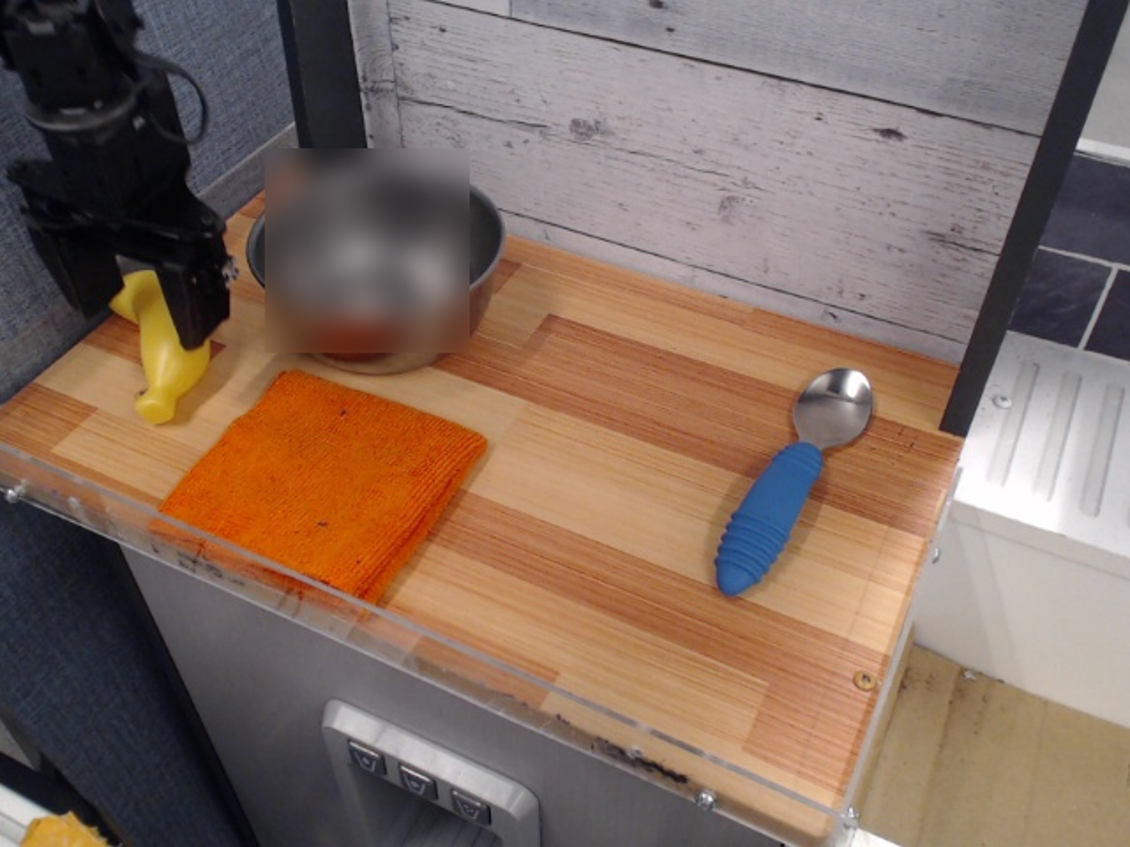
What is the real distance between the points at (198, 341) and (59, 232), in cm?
7.2
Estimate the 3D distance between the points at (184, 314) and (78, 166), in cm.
7.0
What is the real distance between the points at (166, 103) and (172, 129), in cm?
1.1
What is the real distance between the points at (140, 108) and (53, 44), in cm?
4.3
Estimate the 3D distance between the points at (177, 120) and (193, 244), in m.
0.052
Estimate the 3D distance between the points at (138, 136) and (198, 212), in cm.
3.6
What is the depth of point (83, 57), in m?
0.380
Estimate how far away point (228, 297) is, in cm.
46.6
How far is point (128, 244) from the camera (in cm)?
44.3
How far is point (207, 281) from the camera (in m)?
0.439
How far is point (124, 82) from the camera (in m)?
0.407
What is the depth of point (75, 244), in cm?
45.9
